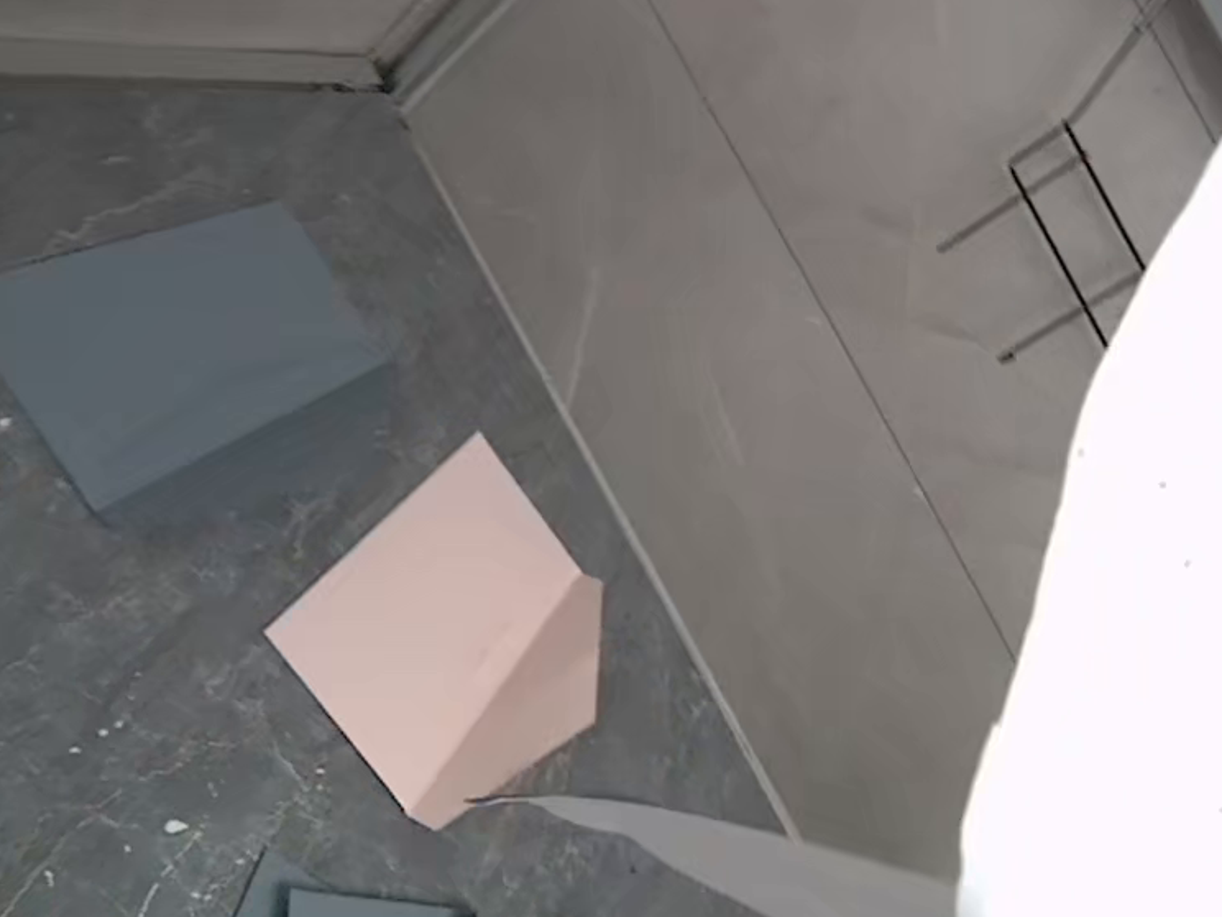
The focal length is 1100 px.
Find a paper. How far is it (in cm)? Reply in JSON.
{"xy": [444, 638], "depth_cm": 61.2}
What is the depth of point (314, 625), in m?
0.552
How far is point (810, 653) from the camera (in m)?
0.841
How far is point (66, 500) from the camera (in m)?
0.481
